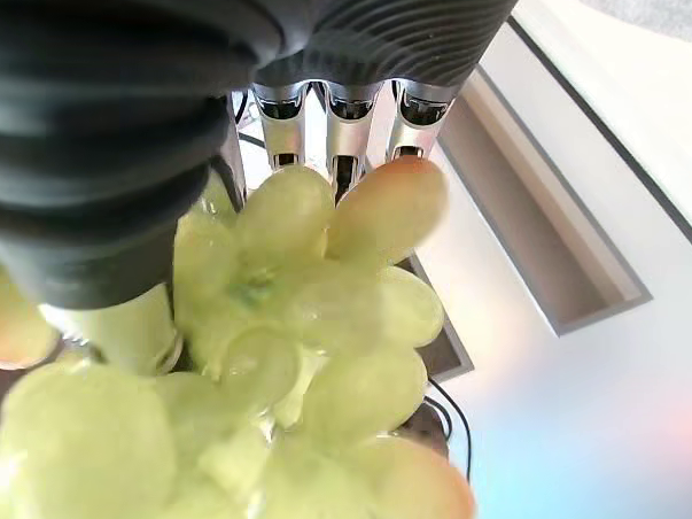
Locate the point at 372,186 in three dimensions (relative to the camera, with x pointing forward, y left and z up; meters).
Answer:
(0.092, -0.006, 0.018)

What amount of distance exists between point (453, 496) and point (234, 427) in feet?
0.174

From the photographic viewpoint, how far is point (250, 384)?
0.083 metres

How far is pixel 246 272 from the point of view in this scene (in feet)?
0.296

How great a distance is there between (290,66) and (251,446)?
0.089 metres

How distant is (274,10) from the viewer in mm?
52

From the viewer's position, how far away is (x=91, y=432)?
6.1cm

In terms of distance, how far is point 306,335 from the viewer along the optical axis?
0.086 meters

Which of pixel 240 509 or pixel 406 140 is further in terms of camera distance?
pixel 406 140

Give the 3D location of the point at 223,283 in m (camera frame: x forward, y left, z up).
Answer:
(0.090, 0.031, -0.006)

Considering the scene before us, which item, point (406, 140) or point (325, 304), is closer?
point (325, 304)

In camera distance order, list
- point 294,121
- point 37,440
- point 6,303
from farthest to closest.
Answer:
1. point 294,121
2. point 6,303
3. point 37,440

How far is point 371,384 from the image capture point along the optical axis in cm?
9.1

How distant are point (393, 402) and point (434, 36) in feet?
0.271

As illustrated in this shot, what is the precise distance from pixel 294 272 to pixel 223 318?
0.021 metres

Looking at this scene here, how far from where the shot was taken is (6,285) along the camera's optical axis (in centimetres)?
8.1

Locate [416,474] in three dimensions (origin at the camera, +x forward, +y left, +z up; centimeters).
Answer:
(8.4, -1.6, -5.0)

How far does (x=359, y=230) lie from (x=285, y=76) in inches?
1.66

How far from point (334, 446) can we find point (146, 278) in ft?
0.197

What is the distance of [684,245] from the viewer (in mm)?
1144

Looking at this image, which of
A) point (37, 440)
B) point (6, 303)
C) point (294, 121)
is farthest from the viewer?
point (294, 121)

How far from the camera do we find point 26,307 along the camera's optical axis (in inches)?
3.23

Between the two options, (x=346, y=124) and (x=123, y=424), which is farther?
(x=346, y=124)
